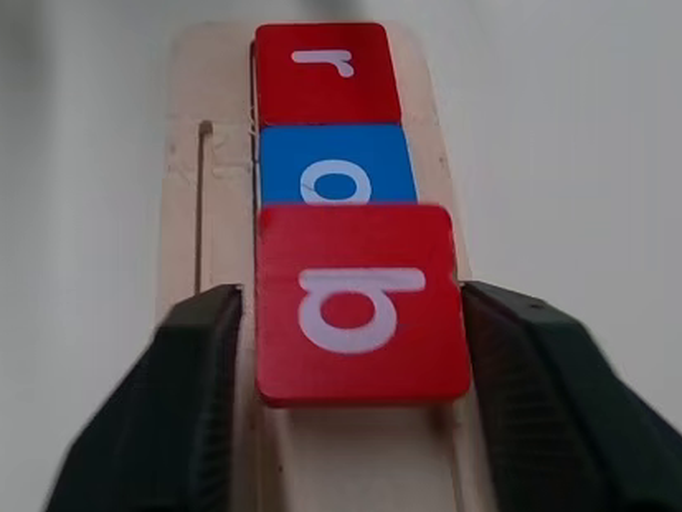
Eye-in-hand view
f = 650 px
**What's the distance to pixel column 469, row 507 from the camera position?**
It's about 10.1 cm away.

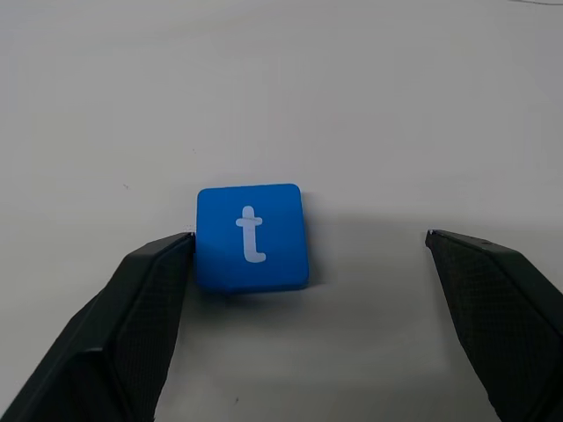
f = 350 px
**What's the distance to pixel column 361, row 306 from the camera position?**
It's about 9.8 cm away.

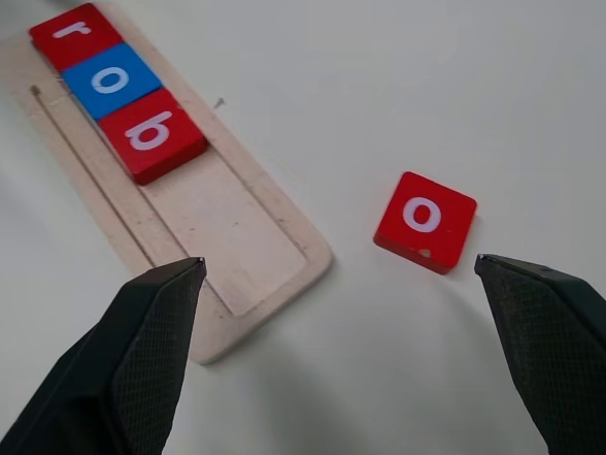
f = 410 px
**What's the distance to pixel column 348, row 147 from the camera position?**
It's about 17.1 cm away.

